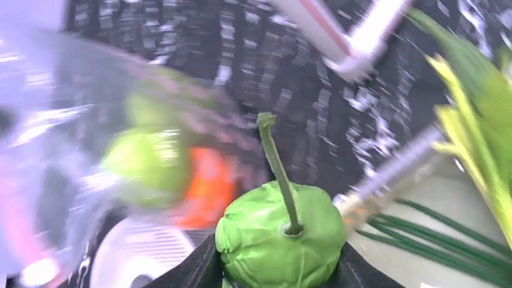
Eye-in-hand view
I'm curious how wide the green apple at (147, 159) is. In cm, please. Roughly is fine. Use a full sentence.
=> For the green apple at (147, 159), the width is 7 centimeters.
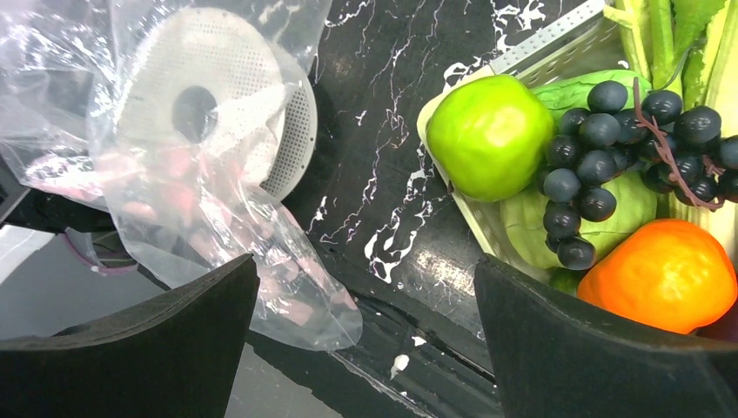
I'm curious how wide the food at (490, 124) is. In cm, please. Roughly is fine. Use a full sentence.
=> For the food at (490, 124), the width is 7 centimeters.
